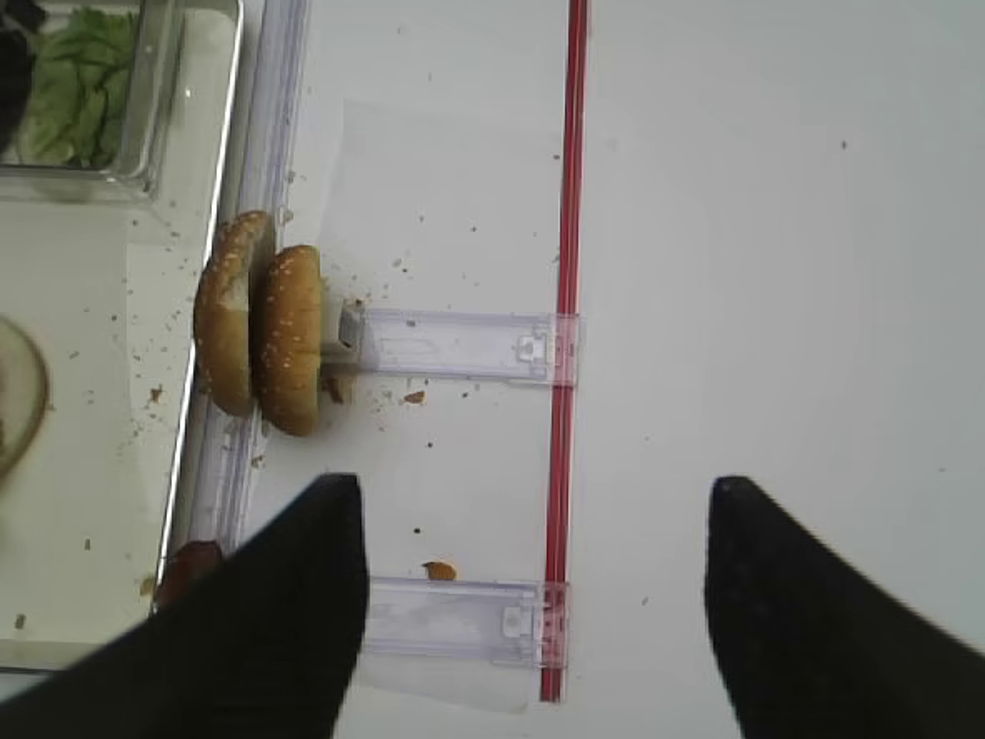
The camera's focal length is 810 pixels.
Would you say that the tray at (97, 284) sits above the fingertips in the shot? Yes.
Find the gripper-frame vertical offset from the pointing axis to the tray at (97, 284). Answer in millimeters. Go 72 mm down.
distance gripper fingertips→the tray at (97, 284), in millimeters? I estimate 396 mm.
